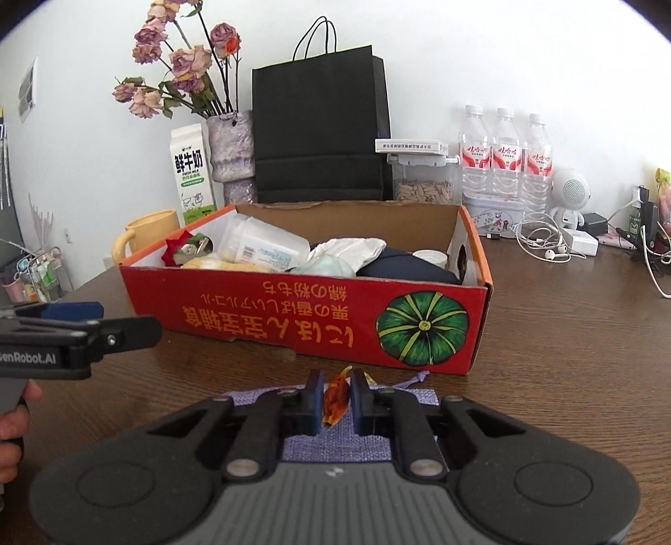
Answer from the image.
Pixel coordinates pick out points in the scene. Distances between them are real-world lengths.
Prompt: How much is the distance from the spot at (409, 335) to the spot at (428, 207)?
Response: About 0.226 m

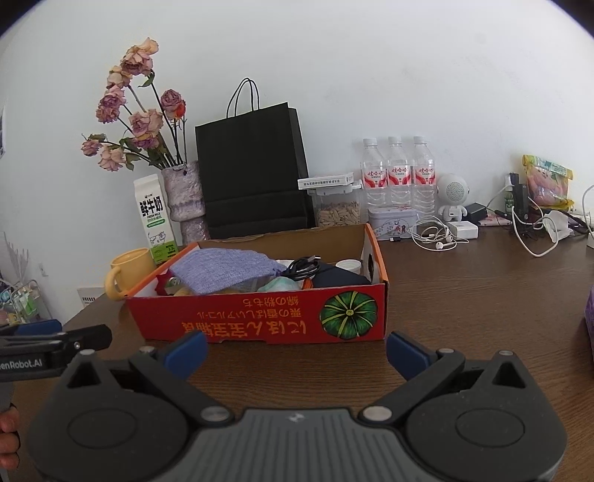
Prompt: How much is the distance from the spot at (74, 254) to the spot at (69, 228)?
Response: About 0.130 m

